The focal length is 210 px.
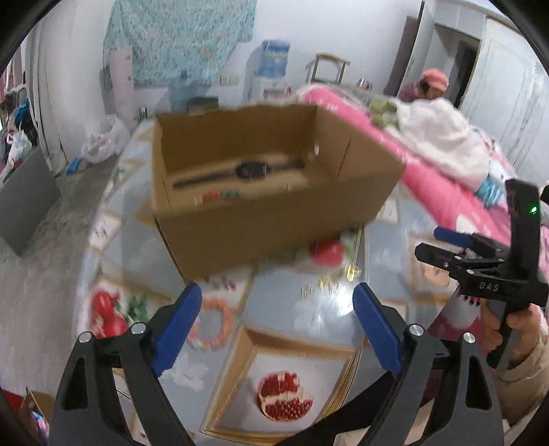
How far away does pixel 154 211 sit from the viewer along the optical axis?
0.423 ft

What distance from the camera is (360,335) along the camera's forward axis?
0.658ft

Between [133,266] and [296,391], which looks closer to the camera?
[296,391]

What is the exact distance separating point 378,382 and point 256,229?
21.3 cm

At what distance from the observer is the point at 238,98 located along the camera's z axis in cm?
172.9

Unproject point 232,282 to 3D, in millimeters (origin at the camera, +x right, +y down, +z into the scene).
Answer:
(-46, 57, 225)

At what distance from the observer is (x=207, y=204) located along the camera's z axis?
14.2 cm

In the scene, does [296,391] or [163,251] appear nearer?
[296,391]

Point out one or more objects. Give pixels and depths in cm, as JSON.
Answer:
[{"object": "cardboard box", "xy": [274, 220], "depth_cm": 18.7}]

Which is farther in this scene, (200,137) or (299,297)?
(200,137)

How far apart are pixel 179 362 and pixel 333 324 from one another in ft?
0.542

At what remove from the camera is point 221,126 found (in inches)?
11.90

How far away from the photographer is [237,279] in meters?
0.228

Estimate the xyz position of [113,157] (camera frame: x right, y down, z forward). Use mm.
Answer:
(-1140, -519, 1097)

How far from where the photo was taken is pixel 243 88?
1.658 m

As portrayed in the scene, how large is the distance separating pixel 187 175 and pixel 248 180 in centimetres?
10.7

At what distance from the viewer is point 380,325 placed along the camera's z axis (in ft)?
0.256

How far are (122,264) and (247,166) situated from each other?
243 mm
